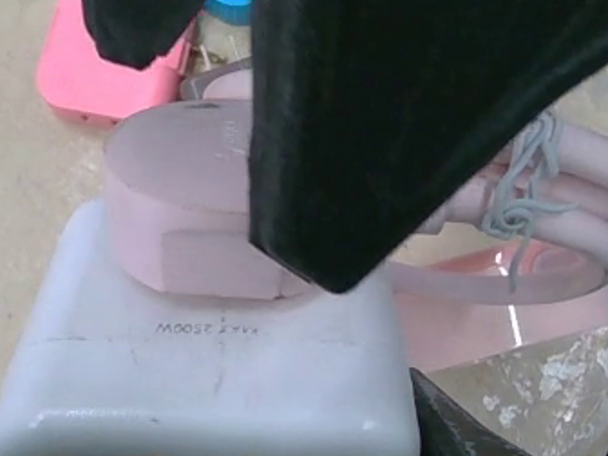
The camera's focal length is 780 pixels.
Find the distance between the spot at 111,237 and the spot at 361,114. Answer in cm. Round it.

6 cm

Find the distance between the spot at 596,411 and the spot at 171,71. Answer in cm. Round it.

21 cm

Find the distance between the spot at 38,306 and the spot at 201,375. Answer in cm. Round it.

3 cm

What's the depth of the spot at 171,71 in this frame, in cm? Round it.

32 cm

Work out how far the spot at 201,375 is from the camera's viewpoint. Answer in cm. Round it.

10 cm

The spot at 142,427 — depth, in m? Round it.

0.09 m

